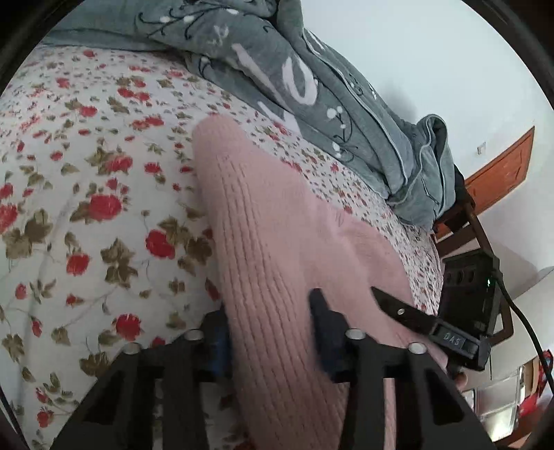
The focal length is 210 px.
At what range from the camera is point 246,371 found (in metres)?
0.08

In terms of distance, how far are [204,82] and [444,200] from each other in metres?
0.76

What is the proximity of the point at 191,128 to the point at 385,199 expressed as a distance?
1.980 ft

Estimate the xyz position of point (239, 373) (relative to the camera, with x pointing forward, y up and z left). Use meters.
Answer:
(0.080, -0.059, 0.015)

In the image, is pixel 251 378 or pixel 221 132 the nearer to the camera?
pixel 251 378

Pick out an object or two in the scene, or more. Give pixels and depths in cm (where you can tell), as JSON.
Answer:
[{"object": "pink ribbed sweater", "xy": [277, 235], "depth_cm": 11.7}, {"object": "orange-brown door", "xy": [498, 165]}, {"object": "grey quilt", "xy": [311, 86], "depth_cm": 29.3}, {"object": "floral bedsheet", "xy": [86, 173]}]

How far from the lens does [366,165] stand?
47.4cm

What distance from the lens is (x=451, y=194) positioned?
1.817ft

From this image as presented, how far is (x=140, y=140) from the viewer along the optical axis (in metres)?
0.14

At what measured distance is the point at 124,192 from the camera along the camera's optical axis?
0.11 metres

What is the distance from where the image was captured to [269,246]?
0.11m

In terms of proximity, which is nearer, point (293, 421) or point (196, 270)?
point (293, 421)

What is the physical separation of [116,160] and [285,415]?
0.18 meters

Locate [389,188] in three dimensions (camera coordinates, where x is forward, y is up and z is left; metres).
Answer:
(0.563, 0.156, -0.349)

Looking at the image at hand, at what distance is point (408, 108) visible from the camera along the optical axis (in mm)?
643

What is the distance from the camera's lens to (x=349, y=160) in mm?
433

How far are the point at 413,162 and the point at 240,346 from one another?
672 millimetres
